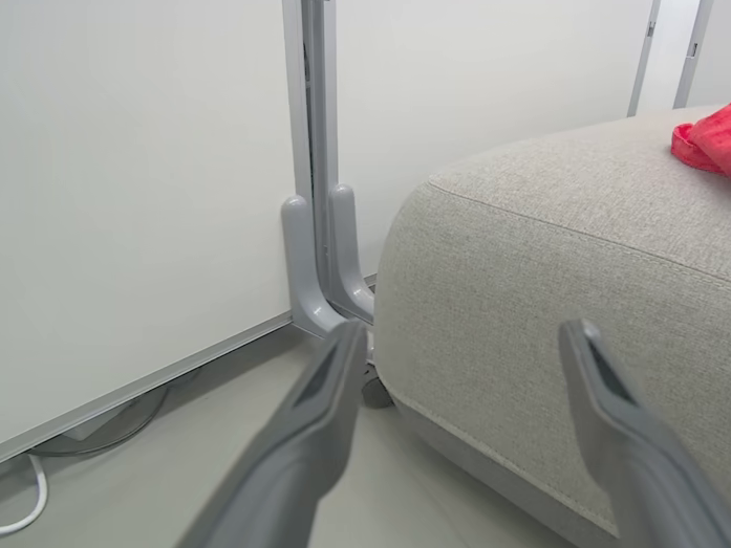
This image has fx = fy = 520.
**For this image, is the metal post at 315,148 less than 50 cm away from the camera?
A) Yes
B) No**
B) No

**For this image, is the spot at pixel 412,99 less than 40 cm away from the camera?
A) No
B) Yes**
A) No

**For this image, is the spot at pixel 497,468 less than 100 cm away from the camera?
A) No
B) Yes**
B) Yes

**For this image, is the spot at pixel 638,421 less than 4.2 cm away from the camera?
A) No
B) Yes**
A) No

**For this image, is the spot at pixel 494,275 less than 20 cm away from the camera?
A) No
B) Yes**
A) No

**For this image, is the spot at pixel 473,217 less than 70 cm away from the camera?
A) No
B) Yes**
B) Yes

